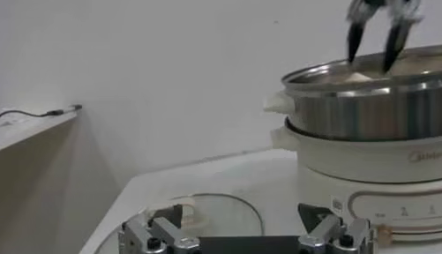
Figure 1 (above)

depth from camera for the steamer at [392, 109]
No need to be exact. 32 centimeters
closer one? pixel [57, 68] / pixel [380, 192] pixel [380, 192]
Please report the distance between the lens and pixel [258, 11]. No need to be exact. 73 centimeters
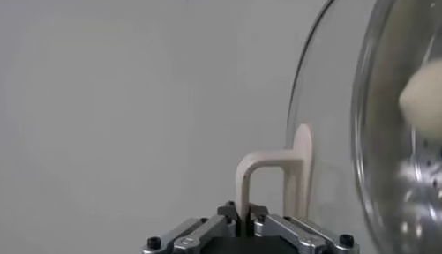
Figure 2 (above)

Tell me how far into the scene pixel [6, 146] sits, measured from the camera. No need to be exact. 58 centimeters
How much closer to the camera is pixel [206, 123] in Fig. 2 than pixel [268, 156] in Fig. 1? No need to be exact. 20 centimeters
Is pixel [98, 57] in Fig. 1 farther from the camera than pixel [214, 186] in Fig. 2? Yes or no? yes
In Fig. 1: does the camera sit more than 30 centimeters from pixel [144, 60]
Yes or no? yes
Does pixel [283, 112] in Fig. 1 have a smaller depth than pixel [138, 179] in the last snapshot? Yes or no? yes
